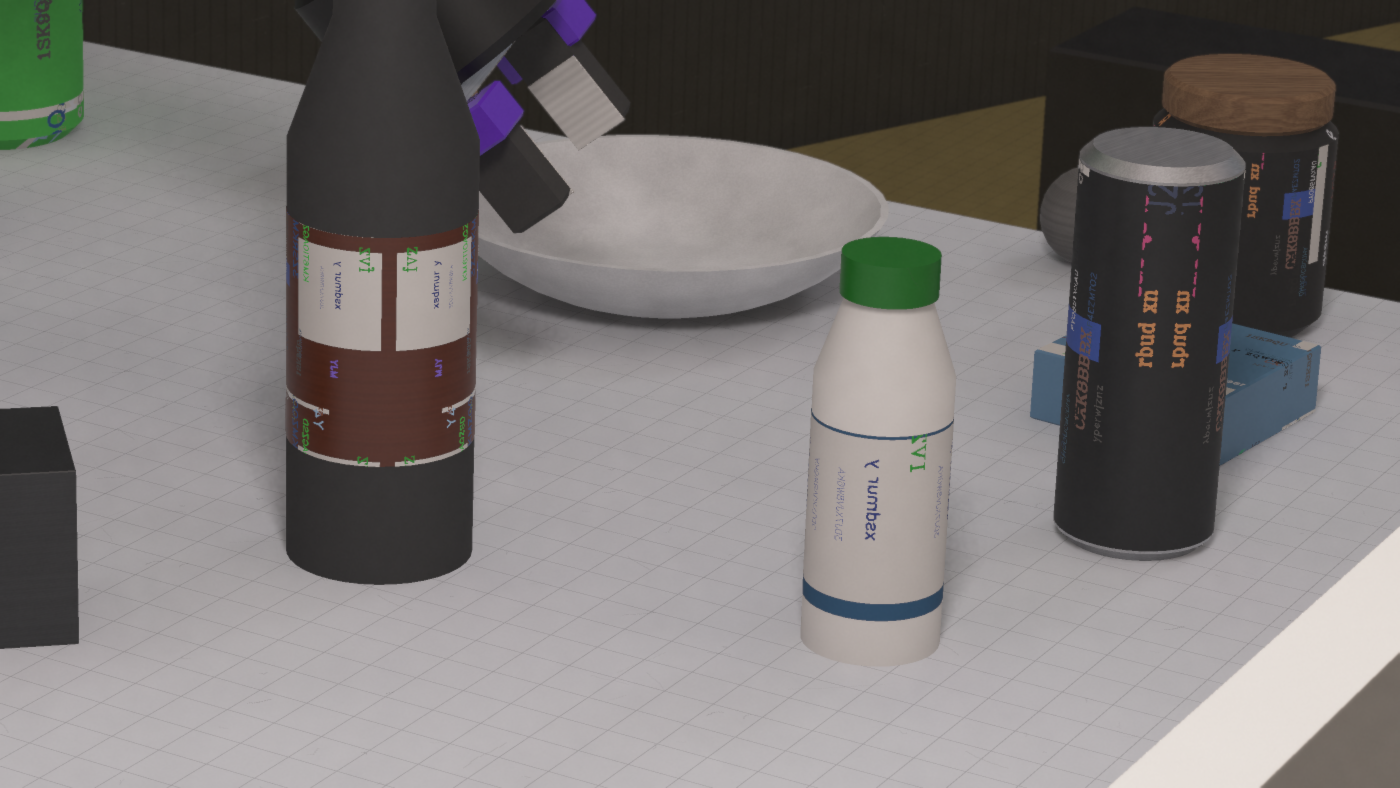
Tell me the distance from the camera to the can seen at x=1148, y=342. 1.3 m
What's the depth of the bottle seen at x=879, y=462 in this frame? 1.2 m
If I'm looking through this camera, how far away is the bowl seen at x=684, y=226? 1.6 m
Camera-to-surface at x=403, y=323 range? 1.2 m
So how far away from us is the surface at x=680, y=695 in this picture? 1.2 m
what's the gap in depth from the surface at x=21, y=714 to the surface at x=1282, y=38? 2.5 m
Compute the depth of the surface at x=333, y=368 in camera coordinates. 1.2 m
